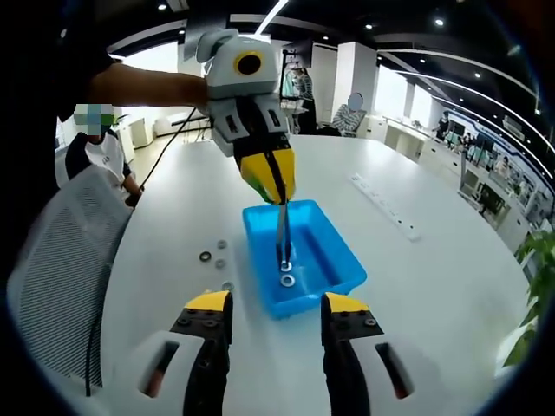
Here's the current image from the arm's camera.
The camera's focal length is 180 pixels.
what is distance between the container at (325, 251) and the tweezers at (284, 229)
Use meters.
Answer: 0.120 meters
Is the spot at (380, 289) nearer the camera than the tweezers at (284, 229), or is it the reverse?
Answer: The tweezers at (284, 229)
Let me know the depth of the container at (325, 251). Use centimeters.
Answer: 27.0 centimeters
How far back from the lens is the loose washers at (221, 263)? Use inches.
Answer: 10.1 inches
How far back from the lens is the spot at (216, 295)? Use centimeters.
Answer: 9.8 centimeters
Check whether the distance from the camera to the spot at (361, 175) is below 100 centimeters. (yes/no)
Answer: Yes
